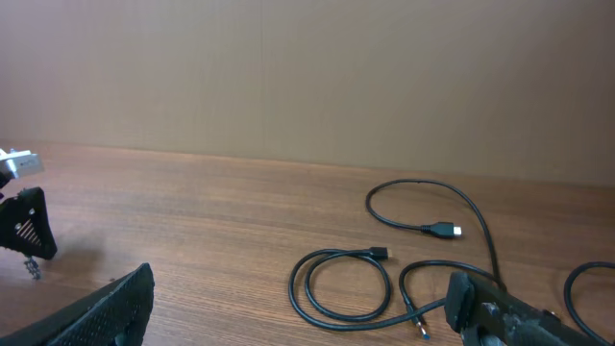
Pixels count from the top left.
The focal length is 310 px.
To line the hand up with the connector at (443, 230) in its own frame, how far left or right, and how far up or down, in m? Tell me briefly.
It's 0.183m to the right and 0.171m down.

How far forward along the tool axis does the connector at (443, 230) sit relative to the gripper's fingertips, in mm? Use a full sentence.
Measured along the approach axis, the fingertips are short of the connector at (443, 230) by 274mm.

